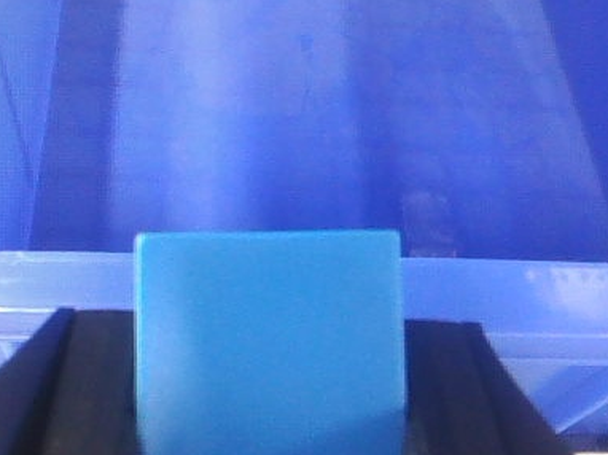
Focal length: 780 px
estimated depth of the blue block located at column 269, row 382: 10.0 centimetres
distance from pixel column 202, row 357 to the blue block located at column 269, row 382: 0.9 centimetres
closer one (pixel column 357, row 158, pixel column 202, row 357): pixel column 202, row 357
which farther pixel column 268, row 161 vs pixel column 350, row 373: pixel column 268, row 161
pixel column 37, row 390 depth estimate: 8.9 centimetres
